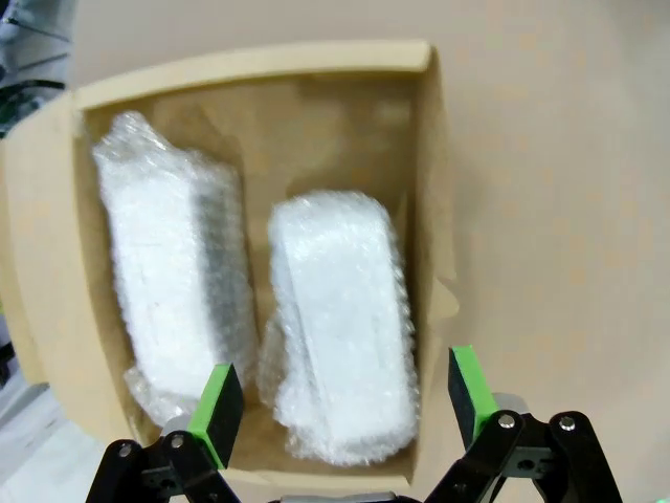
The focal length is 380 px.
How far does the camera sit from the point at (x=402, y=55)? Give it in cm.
The camera is 13.6 cm from the point at (x=402, y=55).

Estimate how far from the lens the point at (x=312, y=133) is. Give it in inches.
It's 9.2 in away.

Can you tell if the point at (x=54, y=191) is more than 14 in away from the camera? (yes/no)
No.

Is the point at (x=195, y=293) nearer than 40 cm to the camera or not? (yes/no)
Yes.

